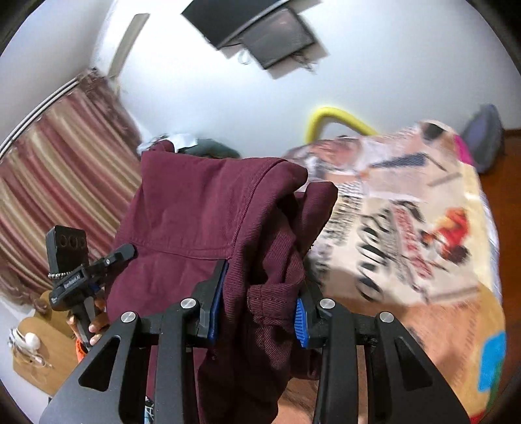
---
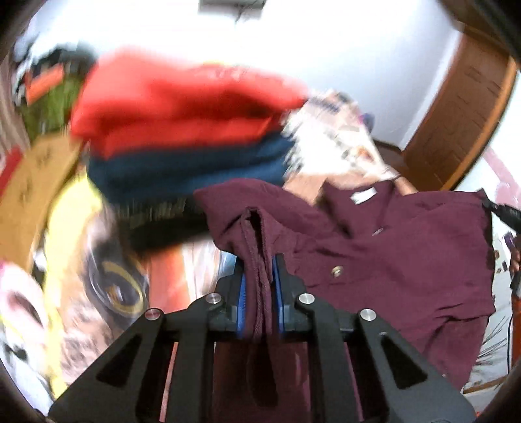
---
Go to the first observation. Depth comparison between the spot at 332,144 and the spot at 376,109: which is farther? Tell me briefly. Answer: The spot at 376,109, by depth.
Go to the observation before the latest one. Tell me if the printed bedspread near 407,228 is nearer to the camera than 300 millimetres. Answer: No
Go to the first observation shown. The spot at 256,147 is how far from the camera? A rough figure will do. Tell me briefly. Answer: The camera is 1634 millimetres from the spot at 256,147.
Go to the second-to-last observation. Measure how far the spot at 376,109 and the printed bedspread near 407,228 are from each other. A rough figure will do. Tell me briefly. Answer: The distance is about 1040 millimetres.
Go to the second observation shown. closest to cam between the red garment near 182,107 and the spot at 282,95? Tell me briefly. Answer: The red garment near 182,107 is closer to the camera.
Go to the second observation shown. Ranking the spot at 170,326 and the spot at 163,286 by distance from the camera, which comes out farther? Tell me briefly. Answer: The spot at 163,286 lies farther out.
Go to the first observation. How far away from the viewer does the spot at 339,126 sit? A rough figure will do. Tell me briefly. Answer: 1195 millimetres or so.
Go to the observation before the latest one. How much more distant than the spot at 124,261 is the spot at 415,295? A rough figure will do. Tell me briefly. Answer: That's about 34 millimetres.
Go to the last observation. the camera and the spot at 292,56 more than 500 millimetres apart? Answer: Yes
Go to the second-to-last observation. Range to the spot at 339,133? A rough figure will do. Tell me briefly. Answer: 1243 millimetres, roughly.
